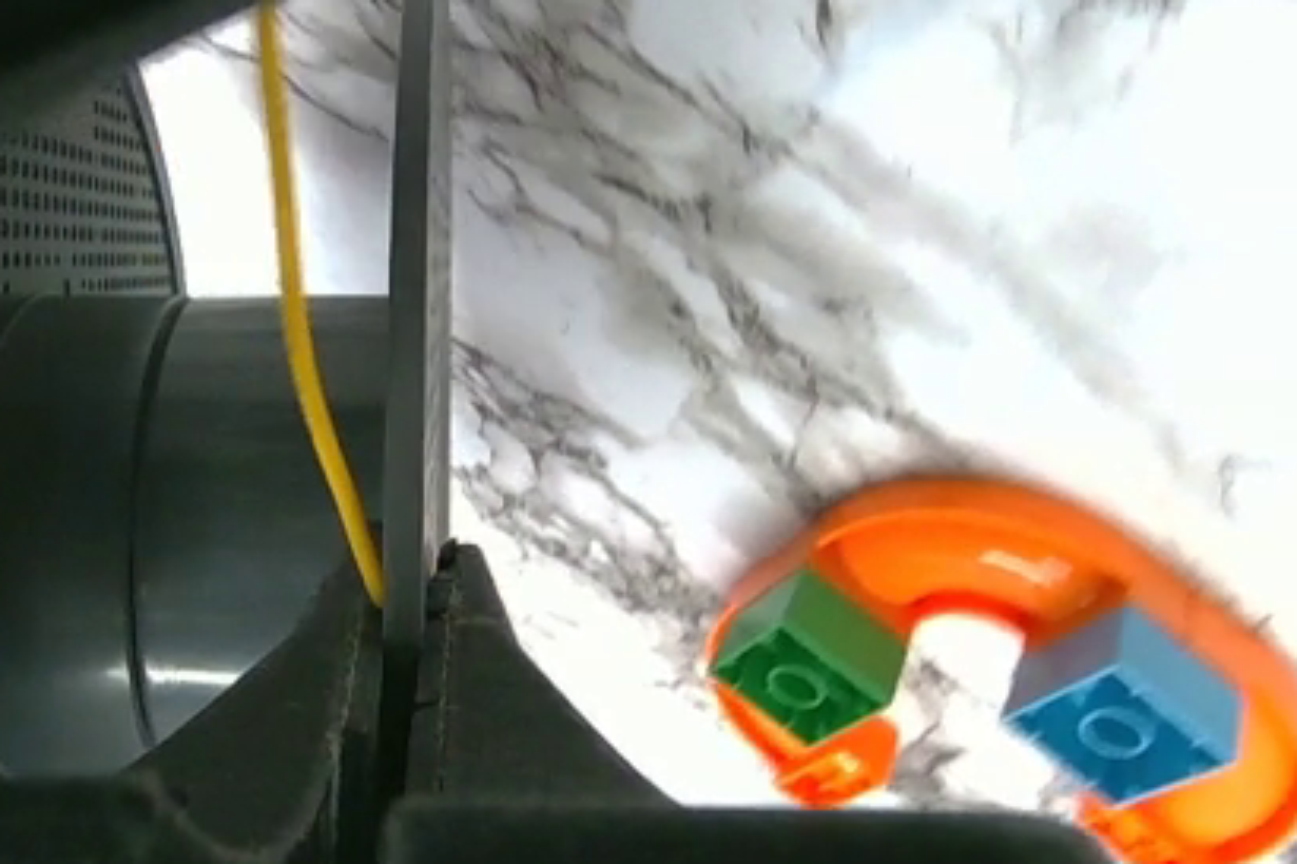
**To slide the blue block at (1115, 697) horizontally in the image until it touches the green block at (805, 656), which way does the blue block at (1115, 697) move, left or right?**
Left.

**If a robot correctly reported which side of the green block at (805, 656) the blue block at (1115, 697) is on, what did it report, left or right?**
Right.

